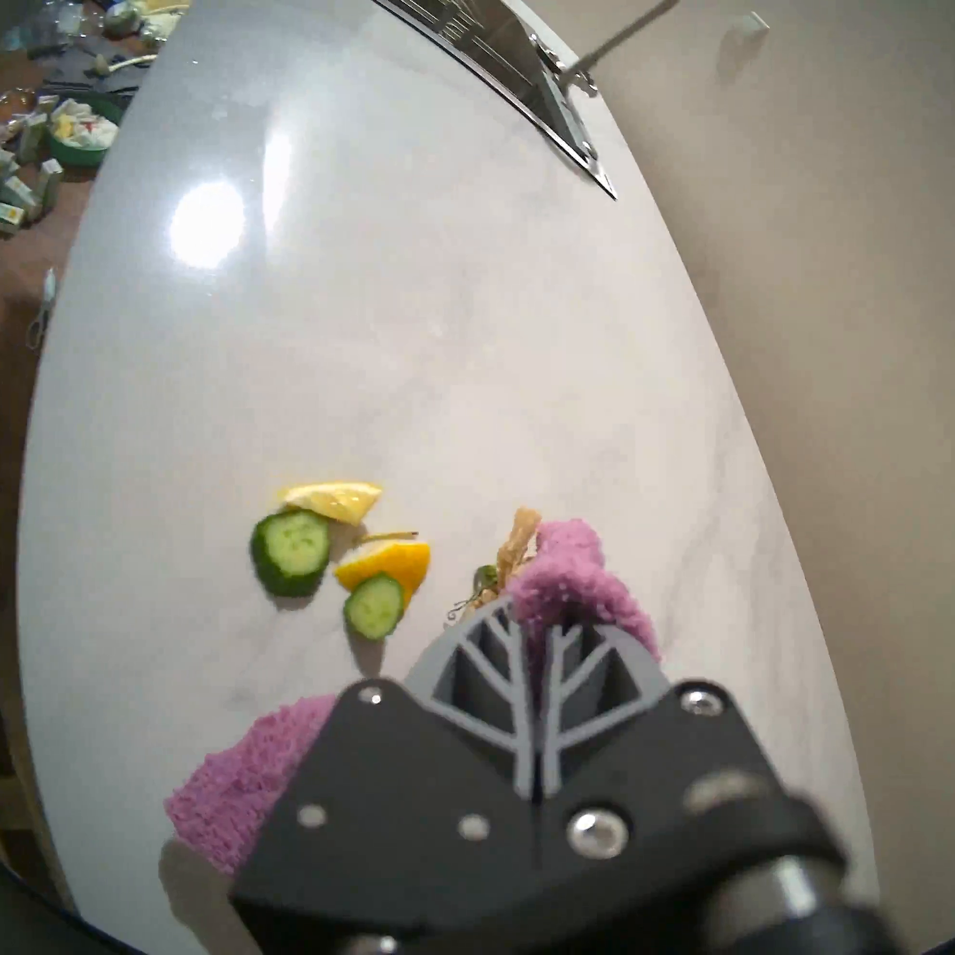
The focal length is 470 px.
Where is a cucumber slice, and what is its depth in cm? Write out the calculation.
Position in the image: (291, 538)
Endpoints: (290, 510), (290, 596)
Size in pixels = 596 - 510 = 86 px
Actual size ≈ 2.8 cm
Distance from the camera = focal length * actual size / size in pixels = 470 * 2.8 / 86 = 15.3 cm
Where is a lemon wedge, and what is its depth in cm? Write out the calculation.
Position in the image: (342, 502)
Endpoints: (296, 486), (371, 506)
Size in pixels = sqrt((371 - 296)^2 + (506 - 486)^2) = 78 px
Actual size ≈ 2.6 cm
Distance from the camera = focal length * actual size / size in pixels = 470 * 2.6 / 78 = 15.7 cm
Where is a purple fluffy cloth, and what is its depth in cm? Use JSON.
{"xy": [219, 810], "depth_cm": 8.6}
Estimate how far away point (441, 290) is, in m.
0.268
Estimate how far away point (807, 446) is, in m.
0.851
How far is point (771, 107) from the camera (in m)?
0.880
